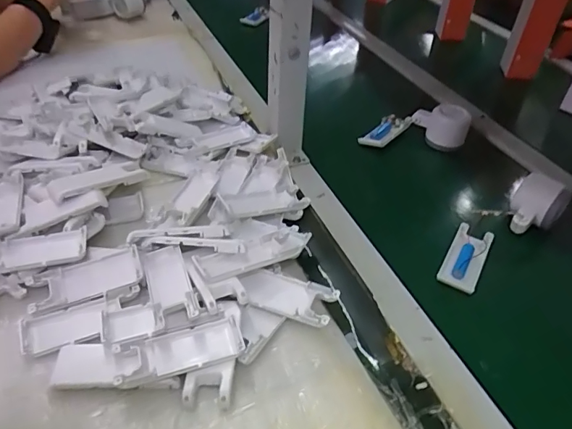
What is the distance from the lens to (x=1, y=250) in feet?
1.459

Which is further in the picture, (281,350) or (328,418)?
(281,350)

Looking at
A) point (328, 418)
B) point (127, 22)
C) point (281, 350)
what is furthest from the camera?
point (127, 22)

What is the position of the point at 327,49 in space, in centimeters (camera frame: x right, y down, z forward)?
(11.2, -44.1, 124.0)

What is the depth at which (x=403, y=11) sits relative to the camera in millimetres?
1550

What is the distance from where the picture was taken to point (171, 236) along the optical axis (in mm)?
470

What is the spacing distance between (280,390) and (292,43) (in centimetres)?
39.6

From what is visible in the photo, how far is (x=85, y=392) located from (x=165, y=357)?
66 millimetres

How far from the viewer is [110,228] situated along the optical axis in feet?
1.740

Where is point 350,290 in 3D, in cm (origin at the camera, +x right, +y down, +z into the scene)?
(6.6, 7.7, 47.0)

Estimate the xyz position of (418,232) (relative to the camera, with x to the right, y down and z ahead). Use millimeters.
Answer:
(233, 32, 813)

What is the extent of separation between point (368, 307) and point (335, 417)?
122mm

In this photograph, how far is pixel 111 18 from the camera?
101.3cm

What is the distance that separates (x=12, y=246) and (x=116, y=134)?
21.5cm

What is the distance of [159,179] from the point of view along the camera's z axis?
59.9cm

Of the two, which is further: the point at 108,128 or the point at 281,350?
the point at 108,128

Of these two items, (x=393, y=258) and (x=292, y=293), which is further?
(x=393, y=258)

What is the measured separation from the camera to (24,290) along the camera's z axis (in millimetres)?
437

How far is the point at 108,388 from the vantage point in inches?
14.73

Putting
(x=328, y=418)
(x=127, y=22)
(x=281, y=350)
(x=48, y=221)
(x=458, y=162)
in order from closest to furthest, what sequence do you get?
(x=328, y=418)
(x=281, y=350)
(x=48, y=221)
(x=458, y=162)
(x=127, y=22)

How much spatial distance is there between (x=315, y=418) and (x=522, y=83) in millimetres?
853

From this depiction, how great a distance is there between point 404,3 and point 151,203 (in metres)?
1.282

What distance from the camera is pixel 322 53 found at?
1.248 meters
